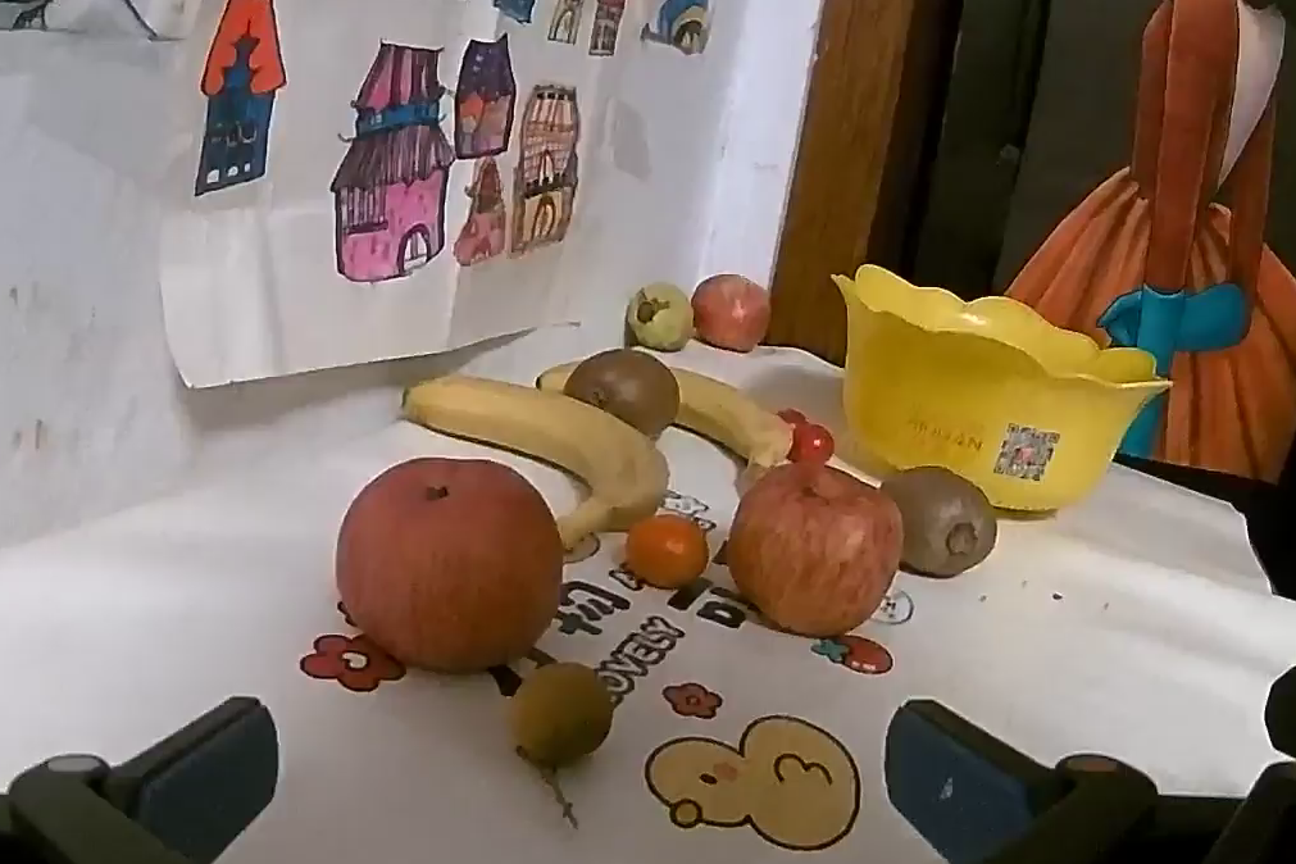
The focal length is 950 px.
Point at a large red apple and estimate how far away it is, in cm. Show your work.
Location: (448, 550)
Edges: (336, 564), (562, 564)
Apparent span = 562 − 336 = 226 px
Real span ≈ 6.7 cm
Distance = focal length × real span ÷ apparent span = 950 × 6.7 ÷ 226 = 28.2 cm
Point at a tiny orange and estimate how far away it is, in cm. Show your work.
Location: (662, 550)
Edges: (624, 550), (708, 550)
Apparent span = 708 − 624 = 84 px
Real span ≈ 3.2 cm
Distance = focal length × real span ÷ apparent span = 950 × 3.2 ÷ 84 = 36.2 cm
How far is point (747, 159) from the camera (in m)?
0.799
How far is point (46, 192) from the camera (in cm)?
27.0
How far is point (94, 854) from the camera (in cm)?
7.0
